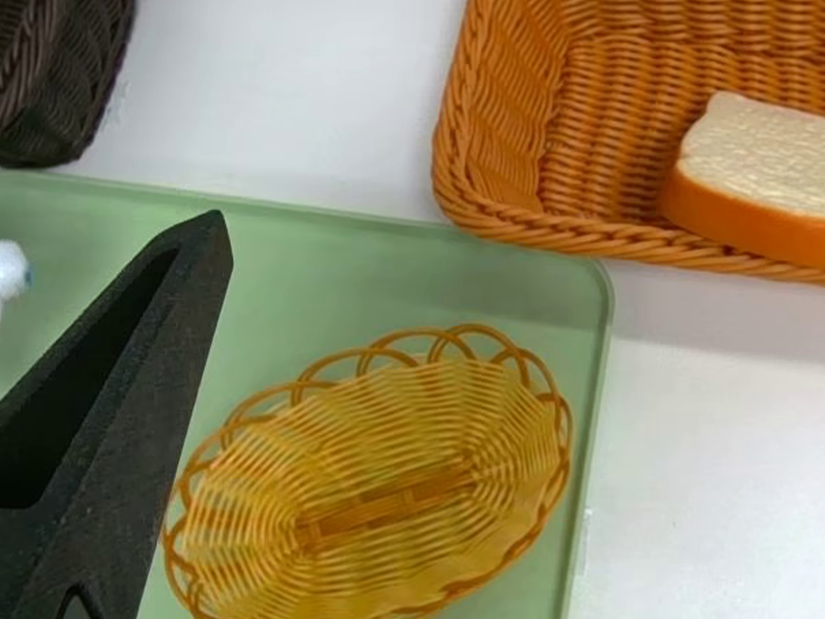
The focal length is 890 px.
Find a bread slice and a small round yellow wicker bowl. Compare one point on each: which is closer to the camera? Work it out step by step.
Bread slice: pixel (792, 184), depth ~ 36.1 cm
Small round yellow wicker bowl: pixel (368, 491), depth ~ 40.8 cm
Depths: 36.1 < 40.8
Closer to the camera: bread slice
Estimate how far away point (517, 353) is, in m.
0.39
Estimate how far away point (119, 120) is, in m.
0.53
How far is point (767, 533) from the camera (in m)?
0.40
